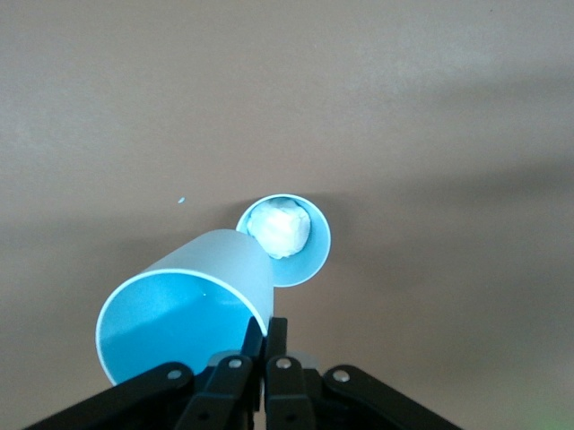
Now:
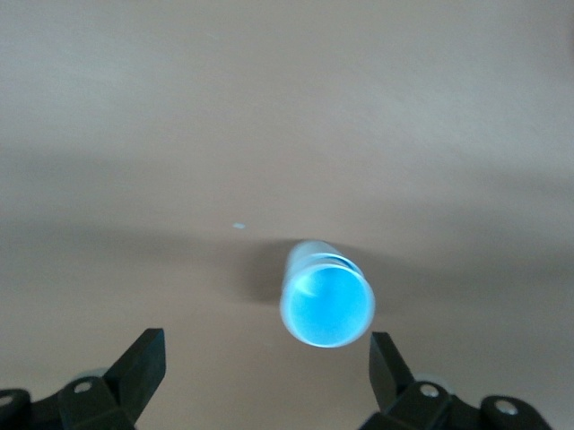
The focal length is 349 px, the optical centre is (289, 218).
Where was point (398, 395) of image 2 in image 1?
on the gripper
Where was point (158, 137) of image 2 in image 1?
[59, 118]
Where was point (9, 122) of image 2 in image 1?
out of view
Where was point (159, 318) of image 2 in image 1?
hidden
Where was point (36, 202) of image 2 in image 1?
out of view
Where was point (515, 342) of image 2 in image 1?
[532, 263]
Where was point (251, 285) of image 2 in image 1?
hidden
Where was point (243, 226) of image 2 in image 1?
[183, 198]
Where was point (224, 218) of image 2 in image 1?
[160, 194]
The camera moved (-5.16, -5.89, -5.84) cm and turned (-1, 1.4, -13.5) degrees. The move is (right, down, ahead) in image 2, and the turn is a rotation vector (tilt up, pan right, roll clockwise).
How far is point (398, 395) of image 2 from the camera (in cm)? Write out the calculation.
Match in image 1: it moves with the camera, so can't triangulate
Depth by eye ≈ 11.2 cm
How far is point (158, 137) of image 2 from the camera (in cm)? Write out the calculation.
Match in image 1: (59, 118)
Lens distortion: small
With the camera's turn undone = (59, 118) rotated by (1, -1.4, 13.5) degrees = (76, 57)
Disparity in x = 76 - 158 = -82 px
Pixels from centre = 76 - 289 = -213 px
Depth = (focal length * move right - pixels from centre * move ahead) / disparity = (349 * (-5.16) - (-213) * (-5.84)) / (-82) = (-1800.84 - 1243.92) / (-82) = -3044.76 / (-82) = 37.1 cm
